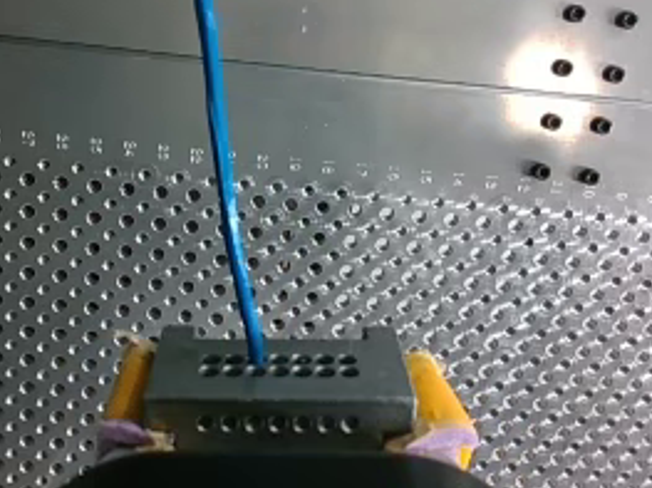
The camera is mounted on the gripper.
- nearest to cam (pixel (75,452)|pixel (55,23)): Pixel (55,23).
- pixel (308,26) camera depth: 42.8 cm.
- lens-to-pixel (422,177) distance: 45.9 cm.
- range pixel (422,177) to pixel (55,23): 23.1 cm.
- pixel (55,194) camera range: 44.4 cm.
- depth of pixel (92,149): 43.8 cm.
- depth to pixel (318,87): 43.8 cm.
